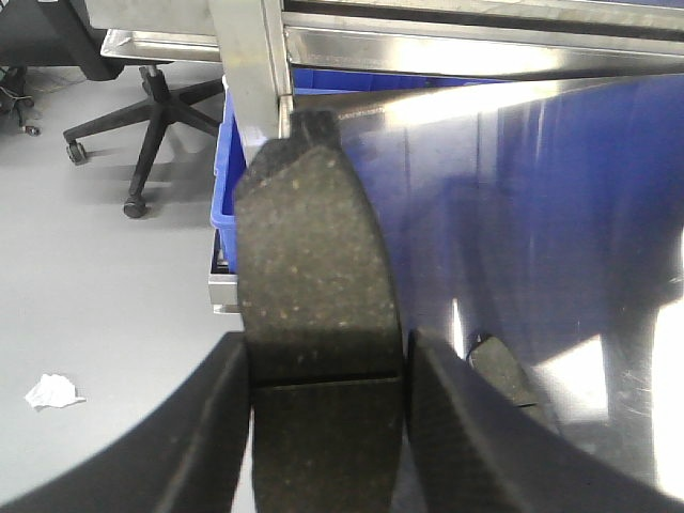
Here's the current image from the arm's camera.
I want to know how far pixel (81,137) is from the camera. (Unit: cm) 164.8 centimeters
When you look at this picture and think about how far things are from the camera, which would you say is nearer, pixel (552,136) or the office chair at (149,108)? Pixel (552,136)
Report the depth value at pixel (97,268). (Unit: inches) 55.4 inches
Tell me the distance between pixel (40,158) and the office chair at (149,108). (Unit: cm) 41.2 centimeters
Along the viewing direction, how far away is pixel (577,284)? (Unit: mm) 389 millimeters
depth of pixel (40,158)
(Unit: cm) 169.3 centimeters
